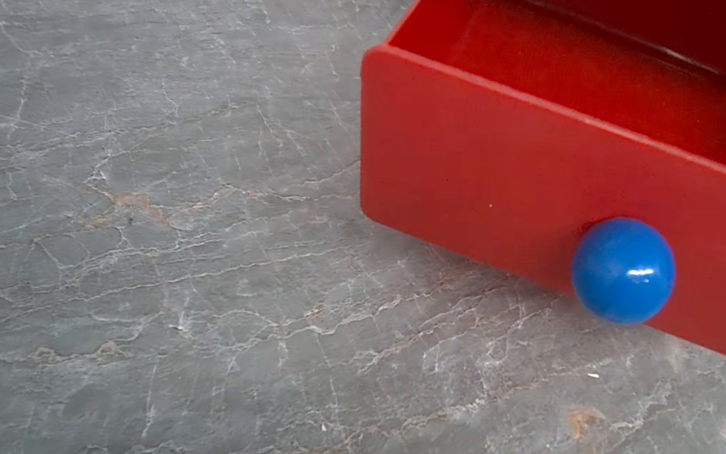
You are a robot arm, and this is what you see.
Q1. Can you tell me whether point column 85, row 367 or point column 165, row 65 is closer to the camera?
Options: point column 85, row 367 | point column 165, row 65
A1. point column 85, row 367

Q2. How far off is point column 433, row 208 from point column 165, row 65?
Options: 451 millimetres | 264 millimetres
A2. 264 millimetres

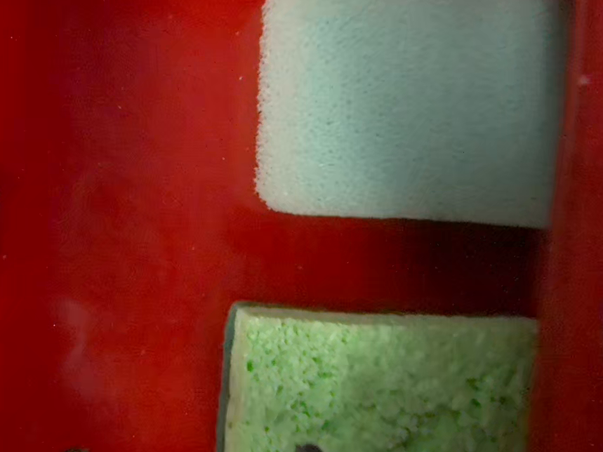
Q3. How far off is point column 526, row 380 from the green sponge seen at column 406, row 399?
Options: 16 millimetres | 27 millimetres | 44 millimetres
A3. 44 millimetres

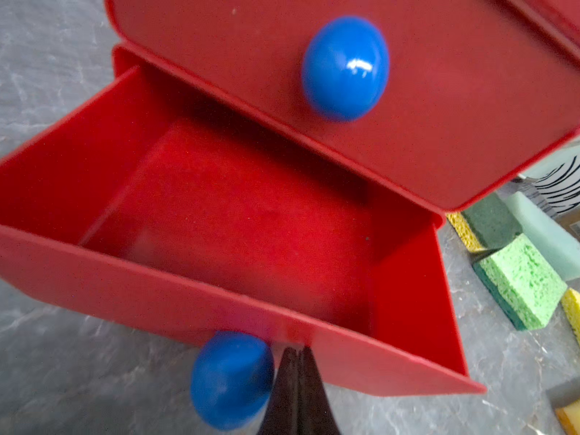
Q4. How far off is point column 415, row 277 from point column 137, row 153?
Options: 182 millimetres | 114 millimetres
A4. 182 millimetres

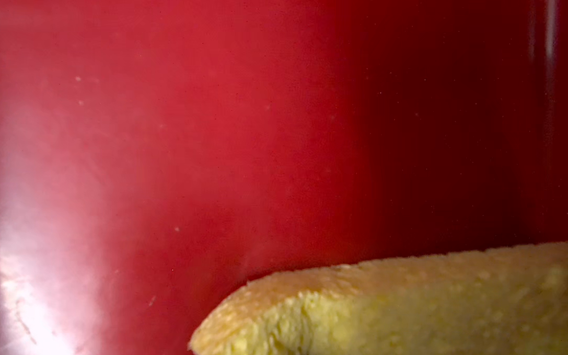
Q5. How far off is the drawer seen at column 109, row 81 from point column 90, row 118? [millimeters]
A5. 9 millimetres.

